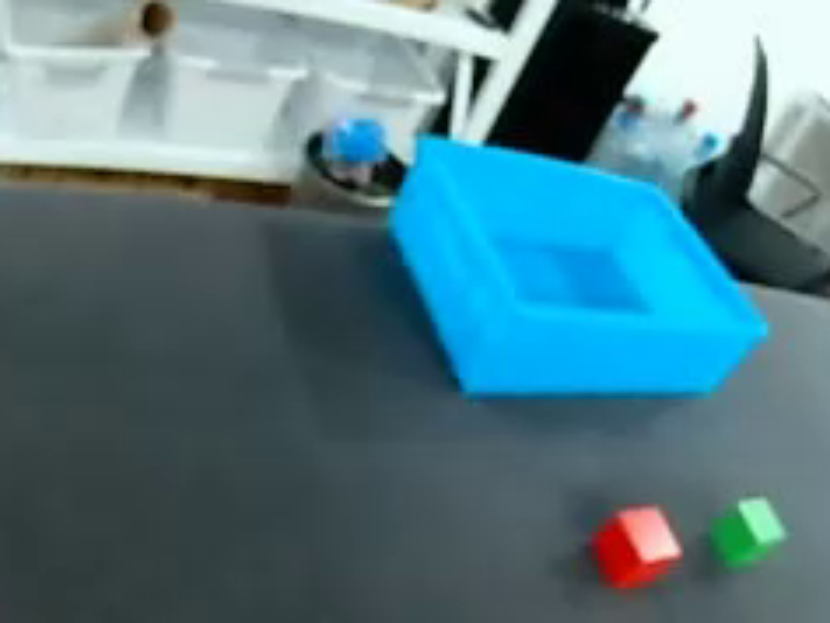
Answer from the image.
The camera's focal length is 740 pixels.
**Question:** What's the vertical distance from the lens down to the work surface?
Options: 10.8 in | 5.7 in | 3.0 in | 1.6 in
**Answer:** 10.8 in

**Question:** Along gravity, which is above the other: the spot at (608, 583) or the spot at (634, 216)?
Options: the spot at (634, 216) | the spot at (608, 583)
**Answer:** the spot at (634, 216)

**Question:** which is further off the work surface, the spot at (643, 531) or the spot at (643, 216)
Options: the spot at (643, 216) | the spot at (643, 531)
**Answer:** the spot at (643, 216)

